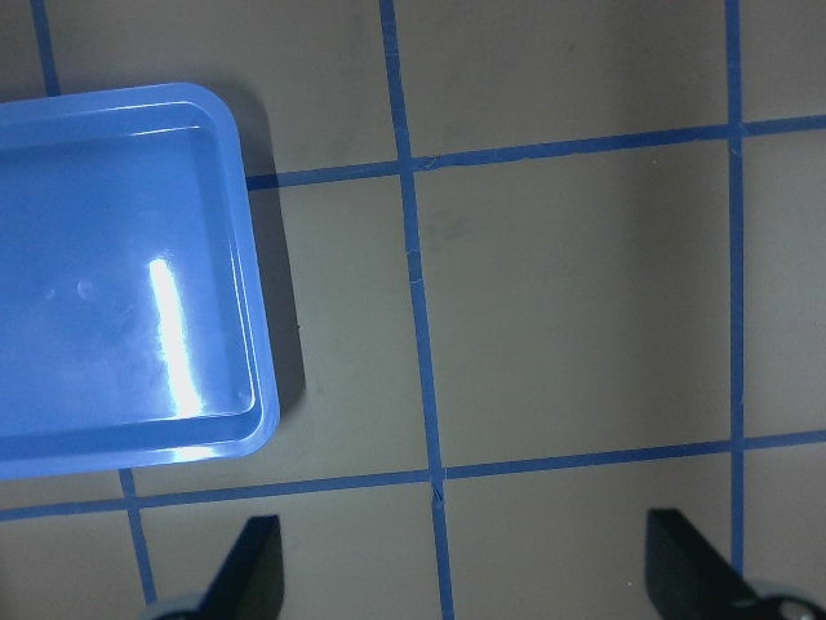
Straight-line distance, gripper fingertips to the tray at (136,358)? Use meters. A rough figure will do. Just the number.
0.38
